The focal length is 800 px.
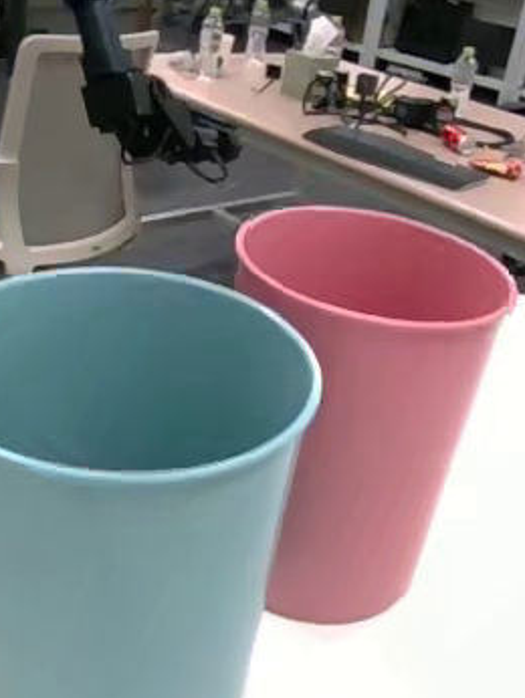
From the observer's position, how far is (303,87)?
231.5 centimetres

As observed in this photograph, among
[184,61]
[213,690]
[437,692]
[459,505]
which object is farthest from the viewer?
[184,61]

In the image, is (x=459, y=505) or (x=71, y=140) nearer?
(x=459, y=505)

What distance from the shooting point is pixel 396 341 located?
39.2 cm

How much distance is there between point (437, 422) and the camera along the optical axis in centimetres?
43.4

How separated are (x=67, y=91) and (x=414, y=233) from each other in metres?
1.448

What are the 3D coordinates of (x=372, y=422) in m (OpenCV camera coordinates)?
(0.058, 0.039, 0.419)

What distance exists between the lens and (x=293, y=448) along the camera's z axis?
1.006 feet

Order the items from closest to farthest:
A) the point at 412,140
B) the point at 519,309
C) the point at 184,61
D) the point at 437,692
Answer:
the point at 437,692 → the point at 519,309 → the point at 412,140 → the point at 184,61

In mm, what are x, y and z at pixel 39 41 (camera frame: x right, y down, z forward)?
(-470, -650, 1671)

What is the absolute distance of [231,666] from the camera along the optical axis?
358mm

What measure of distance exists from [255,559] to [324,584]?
0.175 metres

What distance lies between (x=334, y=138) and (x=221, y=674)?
5.559ft

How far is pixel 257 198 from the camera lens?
3467 millimetres

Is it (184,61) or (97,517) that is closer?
(97,517)

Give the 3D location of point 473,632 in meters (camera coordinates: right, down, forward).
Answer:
(0.138, 0.185, 0.515)

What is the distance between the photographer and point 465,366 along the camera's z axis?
420 millimetres

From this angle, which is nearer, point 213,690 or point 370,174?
point 213,690

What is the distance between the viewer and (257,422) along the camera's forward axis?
38.7cm

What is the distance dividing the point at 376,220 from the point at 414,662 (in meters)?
0.282

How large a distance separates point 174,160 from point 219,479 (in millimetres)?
478

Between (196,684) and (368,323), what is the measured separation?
18.2cm

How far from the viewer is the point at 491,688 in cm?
47.6
